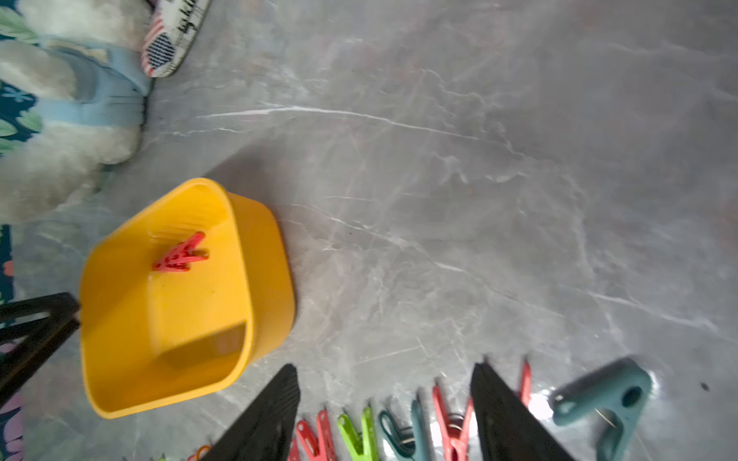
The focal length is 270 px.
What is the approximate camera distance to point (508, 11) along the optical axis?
20.1cm

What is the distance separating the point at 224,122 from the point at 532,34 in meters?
0.32

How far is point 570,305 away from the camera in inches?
6.86

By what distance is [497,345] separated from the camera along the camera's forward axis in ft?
0.63

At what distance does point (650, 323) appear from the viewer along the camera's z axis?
0.517 feet

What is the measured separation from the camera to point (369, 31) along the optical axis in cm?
25.0

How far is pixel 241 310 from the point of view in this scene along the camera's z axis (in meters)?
0.29

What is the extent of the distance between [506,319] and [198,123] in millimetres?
397

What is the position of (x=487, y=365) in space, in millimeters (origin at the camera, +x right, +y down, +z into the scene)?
(86, 91, 193)

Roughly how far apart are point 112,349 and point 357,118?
34.4 centimetres

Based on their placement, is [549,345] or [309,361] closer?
[549,345]

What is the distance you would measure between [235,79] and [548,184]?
345 millimetres

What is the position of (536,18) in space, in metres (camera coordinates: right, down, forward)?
(0.124, -0.147, 0.192)

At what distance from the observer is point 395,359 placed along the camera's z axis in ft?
0.72

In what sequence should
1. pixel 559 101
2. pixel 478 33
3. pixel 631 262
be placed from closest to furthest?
pixel 631 262 < pixel 559 101 < pixel 478 33

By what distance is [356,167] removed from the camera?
247 millimetres

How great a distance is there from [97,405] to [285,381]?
300 mm

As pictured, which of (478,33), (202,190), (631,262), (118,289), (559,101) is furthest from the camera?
(118,289)

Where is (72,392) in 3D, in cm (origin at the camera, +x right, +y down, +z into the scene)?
(-45.4, 23.1, 43.0)

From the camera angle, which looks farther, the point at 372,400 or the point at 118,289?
the point at 118,289

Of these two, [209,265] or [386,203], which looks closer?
[386,203]

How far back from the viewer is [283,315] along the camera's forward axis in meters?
0.24

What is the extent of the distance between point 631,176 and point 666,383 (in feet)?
0.39
